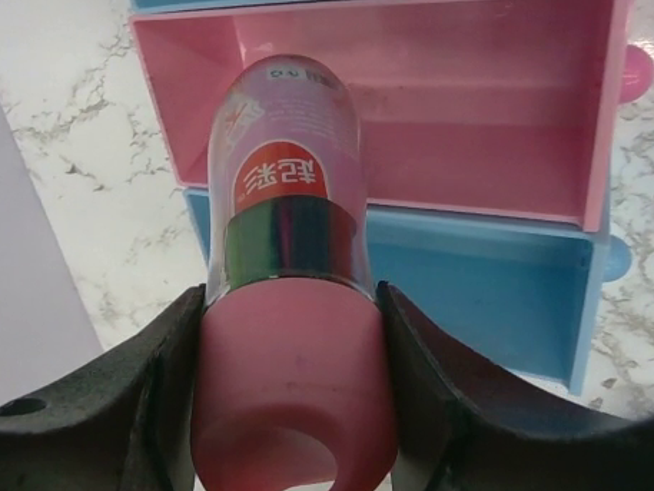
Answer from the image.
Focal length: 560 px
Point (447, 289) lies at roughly 274 millimeters from the camera.
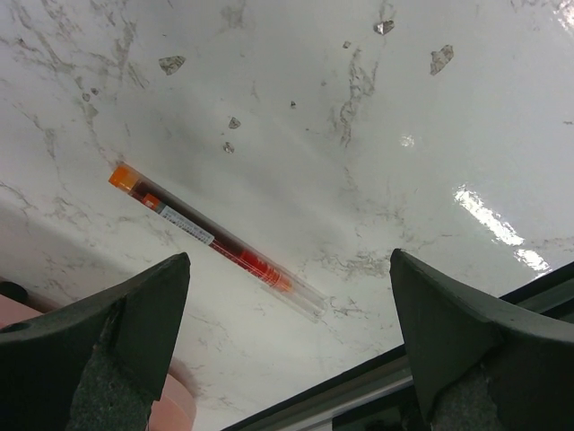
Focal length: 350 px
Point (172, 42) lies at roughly 134 millimeters from the camera.
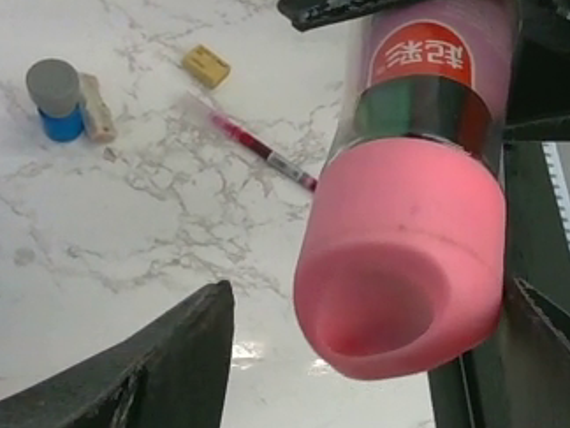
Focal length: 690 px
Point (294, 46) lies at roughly 609 millimeters from the camera.
